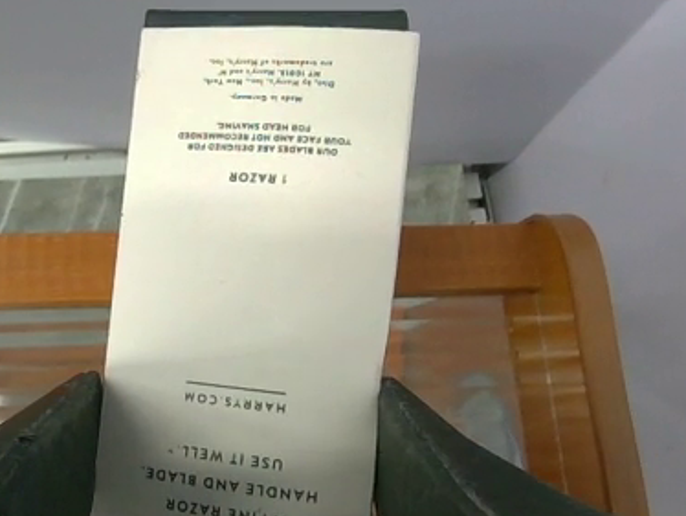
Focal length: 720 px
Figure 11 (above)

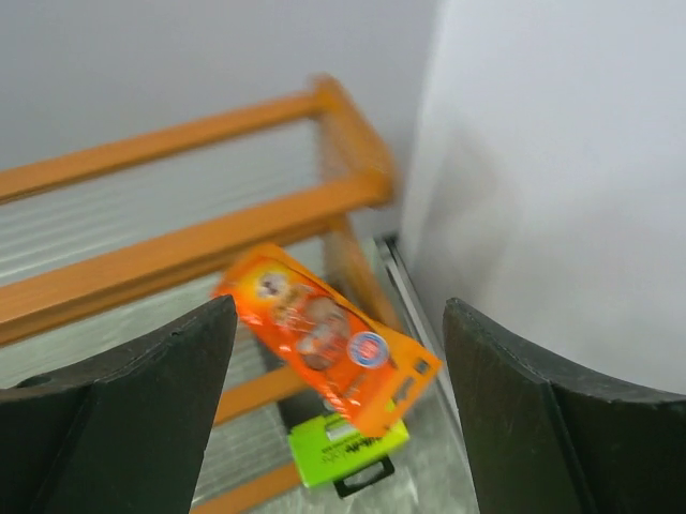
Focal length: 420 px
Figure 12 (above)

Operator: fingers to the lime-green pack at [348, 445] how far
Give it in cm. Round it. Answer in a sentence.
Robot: The straight-line distance between the gripper tips and the lime-green pack at [348, 445] is 26 centimetres.
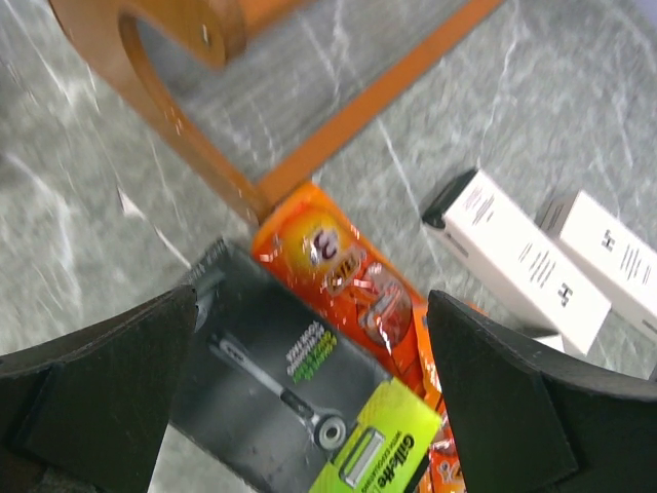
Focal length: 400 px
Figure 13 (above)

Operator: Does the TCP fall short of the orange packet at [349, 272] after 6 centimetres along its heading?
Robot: yes
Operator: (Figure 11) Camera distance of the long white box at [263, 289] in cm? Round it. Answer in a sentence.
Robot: The range from the camera to the long white box at [263, 289] is 14 centimetres.
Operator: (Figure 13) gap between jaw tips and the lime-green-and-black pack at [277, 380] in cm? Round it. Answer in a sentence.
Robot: Distance from the claw tips to the lime-green-and-black pack at [277, 380] is estimated at 10 centimetres.
